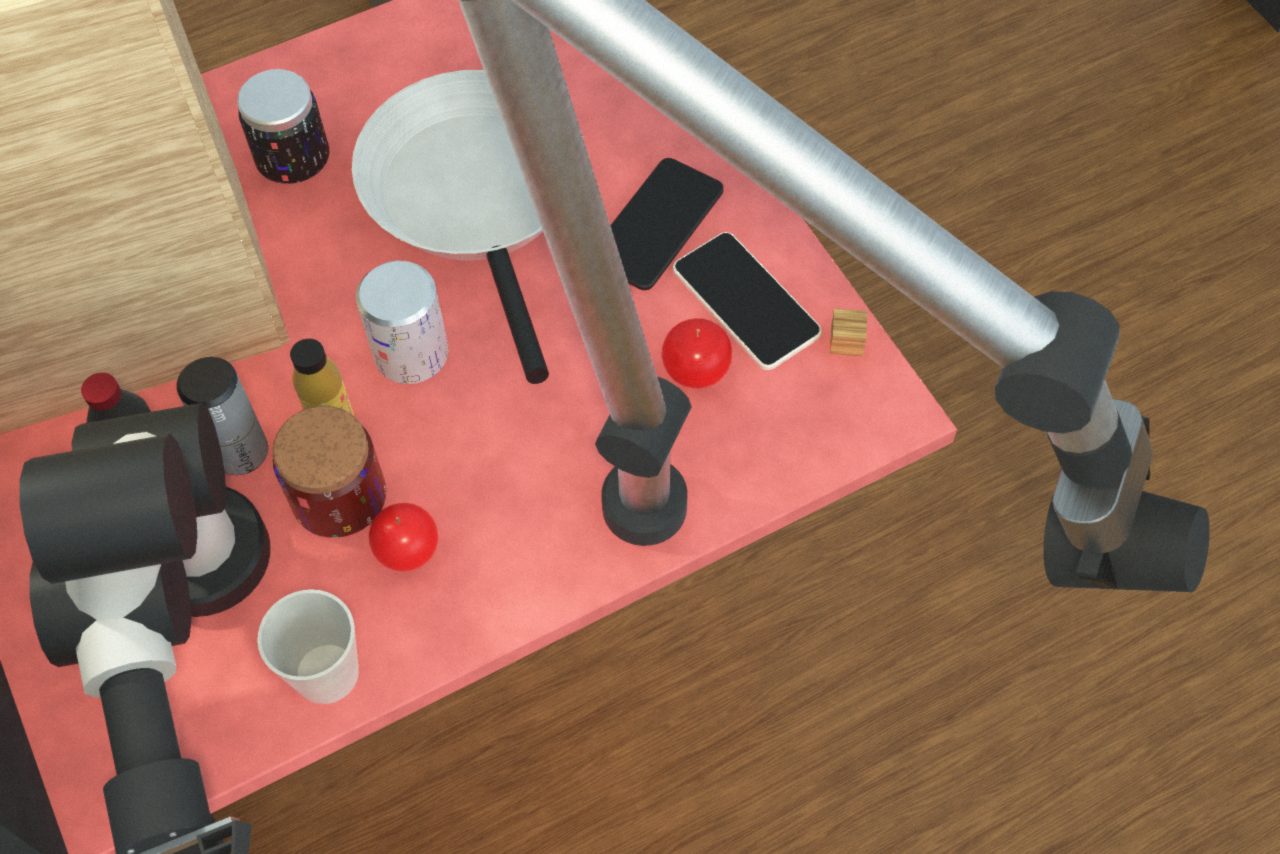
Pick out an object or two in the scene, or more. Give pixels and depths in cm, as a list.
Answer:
- cup (311,645): 135.8 cm
- can (403,321): 140.8 cm

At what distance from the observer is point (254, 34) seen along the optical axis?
2988mm

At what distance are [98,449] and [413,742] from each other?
1280 mm

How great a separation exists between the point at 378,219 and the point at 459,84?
0.197m

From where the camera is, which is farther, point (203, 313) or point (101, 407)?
point (203, 313)

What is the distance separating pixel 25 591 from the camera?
139.8 centimetres

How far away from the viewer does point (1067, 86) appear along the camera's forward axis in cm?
290.6

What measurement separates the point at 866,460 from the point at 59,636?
0.726 m

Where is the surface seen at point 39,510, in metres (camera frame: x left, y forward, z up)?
(0.415, 1.066, -0.058)

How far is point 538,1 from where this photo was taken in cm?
86.8

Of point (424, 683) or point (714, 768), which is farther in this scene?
point (714, 768)

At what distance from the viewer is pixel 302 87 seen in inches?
61.43

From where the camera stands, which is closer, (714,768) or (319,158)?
(319,158)

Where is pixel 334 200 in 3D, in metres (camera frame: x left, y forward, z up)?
(0.320, 1.612, 0.237)

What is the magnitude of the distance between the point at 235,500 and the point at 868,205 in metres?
0.734

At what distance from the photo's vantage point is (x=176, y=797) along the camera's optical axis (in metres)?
1.129

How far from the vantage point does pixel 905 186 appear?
2794 millimetres

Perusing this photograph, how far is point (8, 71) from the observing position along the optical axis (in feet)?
3.686
